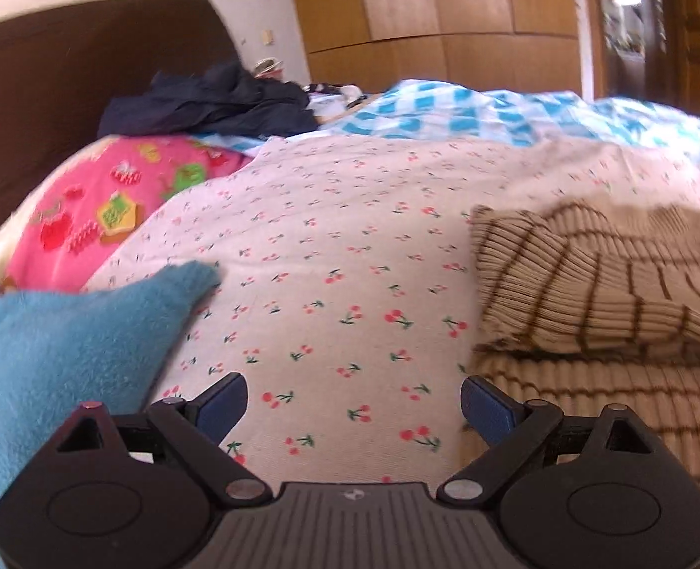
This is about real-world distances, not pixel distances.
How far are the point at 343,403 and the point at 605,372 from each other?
0.453 ft

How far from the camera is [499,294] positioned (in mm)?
207

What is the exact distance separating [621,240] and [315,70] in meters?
2.259

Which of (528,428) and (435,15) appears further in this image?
(435,15)

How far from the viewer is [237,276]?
30.8 cm

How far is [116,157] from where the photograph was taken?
1.491ft

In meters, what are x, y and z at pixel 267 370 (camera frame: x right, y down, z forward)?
(-0.047, 0.049, 0.205)

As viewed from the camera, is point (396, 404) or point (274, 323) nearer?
point (396, 404)

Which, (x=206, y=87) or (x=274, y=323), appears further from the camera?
(x=206, y=87)

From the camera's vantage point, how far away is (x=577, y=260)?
209mm

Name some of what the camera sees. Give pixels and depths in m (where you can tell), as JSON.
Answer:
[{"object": "cherry-print bedsheet", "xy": [330, 255], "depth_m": 0.295}, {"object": "brown headboard", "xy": [26, 120]}, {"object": "teal fleece cloth", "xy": [51, 344], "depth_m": 0.173}, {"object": "pink patterned pillow", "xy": [116, 205], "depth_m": 0.399}, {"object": "blue checked blanket", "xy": [450, 111]}]

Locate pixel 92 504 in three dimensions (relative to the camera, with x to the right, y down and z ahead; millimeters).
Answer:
(-45, 38, 45)

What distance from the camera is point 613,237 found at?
24.1cm

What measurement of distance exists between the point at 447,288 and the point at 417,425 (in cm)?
11.1

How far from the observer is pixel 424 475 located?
0.464 ft

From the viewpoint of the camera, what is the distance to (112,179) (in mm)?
418

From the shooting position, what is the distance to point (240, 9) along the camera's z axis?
131.4cm

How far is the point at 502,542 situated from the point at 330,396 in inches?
5.76
